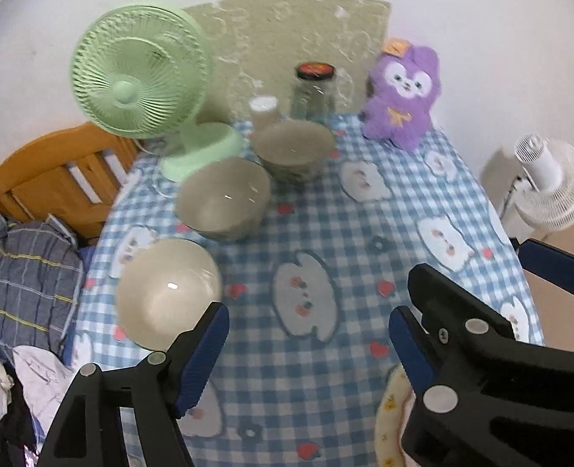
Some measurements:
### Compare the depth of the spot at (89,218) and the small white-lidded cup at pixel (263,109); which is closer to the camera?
The small white-lidded cup at pixel (263,109), by the look of it.

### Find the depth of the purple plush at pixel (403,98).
It's roughly 39.0 cm from the lens.

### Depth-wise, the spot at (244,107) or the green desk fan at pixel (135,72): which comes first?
Pretty sure it's the green desk fan at pixel (135,72).

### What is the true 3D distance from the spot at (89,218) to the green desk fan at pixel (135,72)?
Somewhere around 71.4 cm.

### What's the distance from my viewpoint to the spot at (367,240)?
Its depth is about 34.6 cm.

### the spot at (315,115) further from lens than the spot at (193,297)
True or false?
true

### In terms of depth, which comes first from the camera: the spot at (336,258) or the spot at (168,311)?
That's the spot at (168,311).

